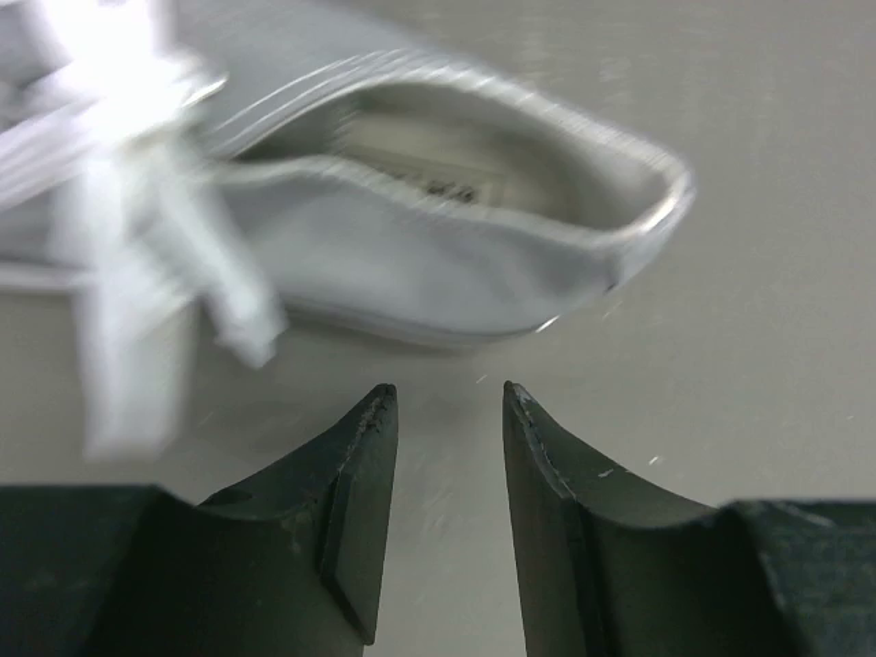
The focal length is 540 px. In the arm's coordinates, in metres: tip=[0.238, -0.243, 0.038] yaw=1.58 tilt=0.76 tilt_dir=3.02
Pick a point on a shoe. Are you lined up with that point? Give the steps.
Shoe: at (418, 197)
Where the gripper would land if it went straight down: (439, 378)
Error right in the picture ≈ -0.009 m
Error up in the picture ≈ 0.053 m
Picture right, in the arm's axes = (cos(yaw), sin(yaw)) = (cos(1.58), sin(1.58)) = (-0.009, 1.000)
Picture up, in the arm's axes = (-sin(yaw), cos(yaw)) = (-1.000, -0.009)
Move = error right × picture right + error up × picture up = -0.009 × (-0.009, 1.000) + 0.053 × (-1.000, -0.009) = (-0.053, -0.009) m
Goal = tip + move = (0.238, -0.243) + (-0.053, -0.009) = (0.185, -0.252) m
Length of the move = √((-0.053)² + (-0.009)²) = 0.054 m
Lined up (within 0.02 m)? 0.054 ≥ 0.02, so no
